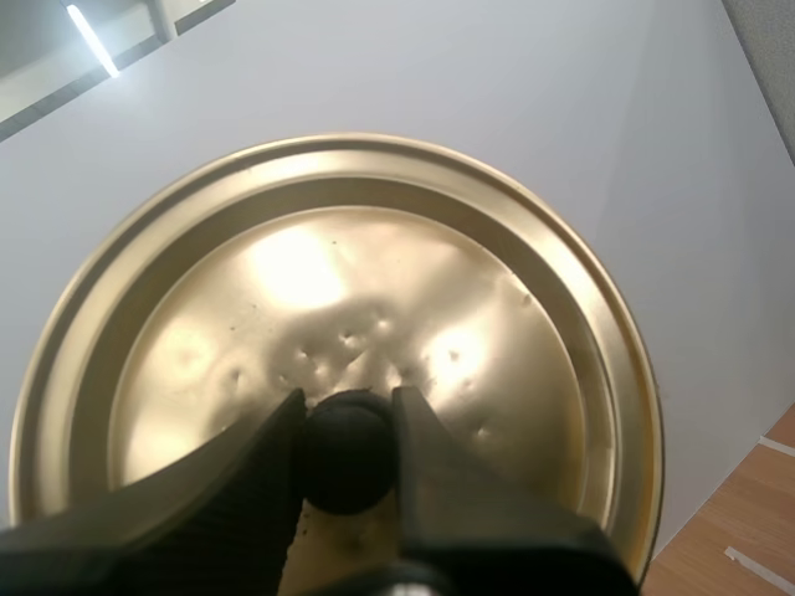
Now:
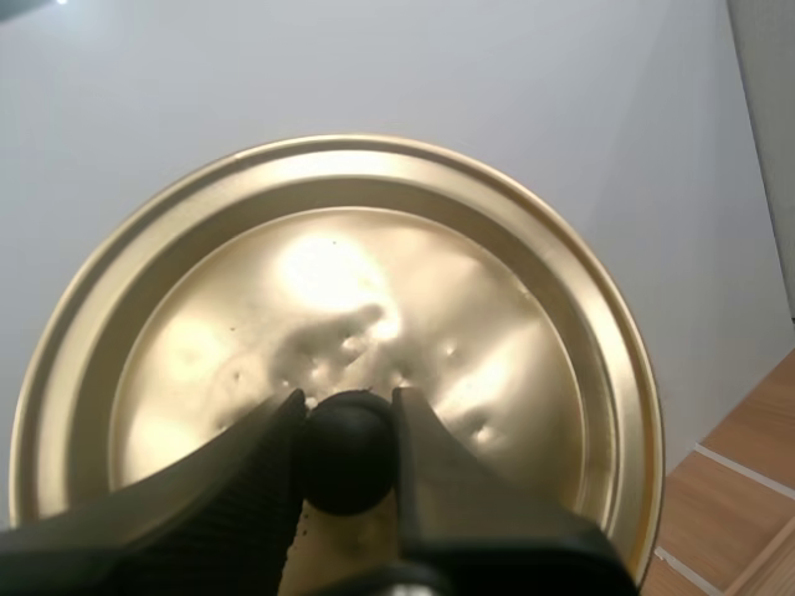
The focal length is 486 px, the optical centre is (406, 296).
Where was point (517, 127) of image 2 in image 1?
[512, 136]
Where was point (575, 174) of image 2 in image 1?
[578, 173]
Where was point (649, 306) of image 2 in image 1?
[677, 294]
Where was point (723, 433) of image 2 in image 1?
[786, 425]
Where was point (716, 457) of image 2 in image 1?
[782, 448]
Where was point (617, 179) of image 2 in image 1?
[622, 173]
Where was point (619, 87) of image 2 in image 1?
[610, 87]
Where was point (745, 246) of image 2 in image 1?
[777, 224]
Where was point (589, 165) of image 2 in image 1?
[590, 163]
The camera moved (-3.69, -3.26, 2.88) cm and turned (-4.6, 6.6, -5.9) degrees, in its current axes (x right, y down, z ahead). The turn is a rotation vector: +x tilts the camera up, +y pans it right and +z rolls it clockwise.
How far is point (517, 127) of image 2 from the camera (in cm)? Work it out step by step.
Same point in image 1: (512, 136)
Lens distortion: small
With the camera's turn undone = (512, 136) rotated by (4.6, -6.6, 5.9) degrees = (475, 104)
Shift in x = 475 - 517 = -42 px
Pixels from centre = 475 - 406 = 69 px
Depth = (focal length * move right - pixels from centre * move ahead) / shift = (486 * (-3.69) - 69 * 2.88) / (-42) = (-1793.34 - 198.72) / (-42) = -1992.06 / (-42) = 47.4 cm
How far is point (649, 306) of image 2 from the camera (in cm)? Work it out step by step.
Same point in image 1: (677, 294)
Lens distortion: small
With the camera's turn undone = (677, 294) rotated by (4.6, -6.6, 5.9) degrees = (609, 280)
Shift in x = 609 - 649 = -40 px
Pixels from centre = 609 - 406 = 203 px
Depth = (focal length * move right - pixels from centre * move ahead) / shift = (486 * (-3.69) - 203 * 2.88) / (-40) = (-1793.34 - 584.64) / (-40) = -2377.98 / (-40) = 59.4 cm
